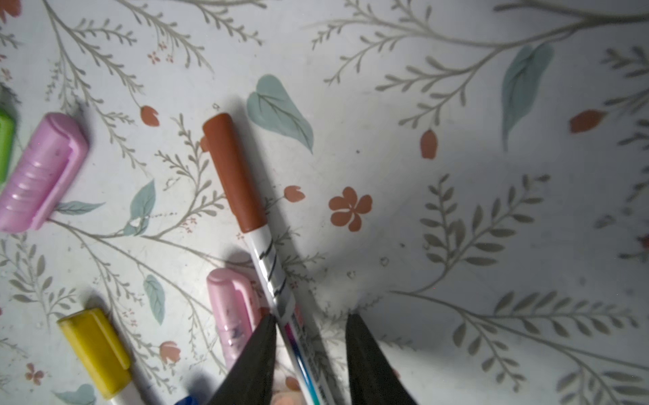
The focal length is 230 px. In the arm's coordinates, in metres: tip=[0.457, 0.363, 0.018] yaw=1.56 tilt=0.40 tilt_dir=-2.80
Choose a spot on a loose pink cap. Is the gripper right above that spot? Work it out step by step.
Loose pink cap: pixel (43, 171)
Spot straight below the gripper: (311, 320)
Error right in the picture ≈ -0.115 m
Error up in the picture ≈ 0.061 m
Picture right, in the arm's axes = (cos(yaw), sin(yaw)) = (cos(1.56), sin(1.56)) = (0.011, 1.000)
Picture up, in the arm's axes = (-sin(yaw), cos(yaw)) = (-1.000, 0.011)
Move = error right * picture right + error up * picture up = -0.115 * (0.011, 1.000) + 0.061 * (-1.000, 0.011) = (-0.062, -0.114) m
New position = tip + move = (0.457, 0.363) + (-0.062, -0.114) = (0.395, 0.249) m
Length of the move = sqrt((-0.062)^2 + (-0.114)^2) = 0.130 m
Lined up (within 0.02 m)? 0.130 >= 0.02, so no
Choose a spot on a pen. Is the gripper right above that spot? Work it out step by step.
Pen: pixel (272, 274)
Spot straight below the gripper: (311, 320)
Error right in the picture ≈ -0.014 m
Error up in the picture ≈ 0.022 m
Picture right, in the arm's axes = (cos(yaw), sin(yaw)) = (cos(1.56), sin(1.56)) = (0.011, 1.000)
Picture up, in the arm's axes = (-sin(yaw), cos(yaw)) = (-1.000, 0.011)
Move = error right * picture right + error up * picture up = -0.014 * (0.011, 1.000) + 0.022 * (-1.000, 0.011) = (-0.022, -0.014) m
New position = tip + move = (0.457, 0.363) + (-0.022, -0.014) = (0.435, 0.349) m
Length of the move = sqrt((-0.022)^2 + (-0.014)^2) = 0.026 m
Lined up (within 0.02 m)? 0.026 >= 0.02, so no
